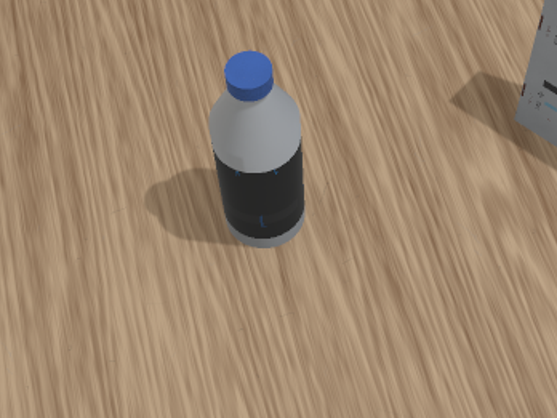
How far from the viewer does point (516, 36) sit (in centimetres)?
87.8

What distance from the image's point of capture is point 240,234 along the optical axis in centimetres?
78.0

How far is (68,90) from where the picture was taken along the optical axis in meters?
0.873

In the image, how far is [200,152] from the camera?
834 mm

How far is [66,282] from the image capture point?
0.780 metres
